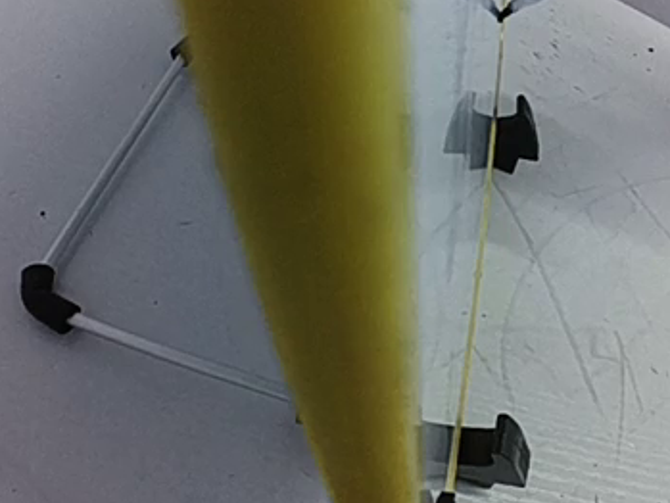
Q1. From the camera's viewpoint, is the spot at pixel 644,244 closer in than the spot at pixel 239,267?
(a) Yes (b) No
A1. b

Q2. From the camera's viewpoint, is the spot at pixel 621,73 closer in than the spot at pixel 83,496?
(a) Yes (b) No
A2. b

Q3. From the camera's viewpoint, is the spot at pixel 590,352 closer in than the spot at pixel 148,369?
(a) Yes (b) No
A3. b

Q4. From the viewpoint of this shot, is the spot at pixel 31,313 under 30 centimeters away?
(a) No (b) Yes
A4. b

Q5. distance from the spot at pixel 148,369 to the spot at pixel 239,267?
(a) 4.9 centimeters (b) 7.5 centimeters
A5. a

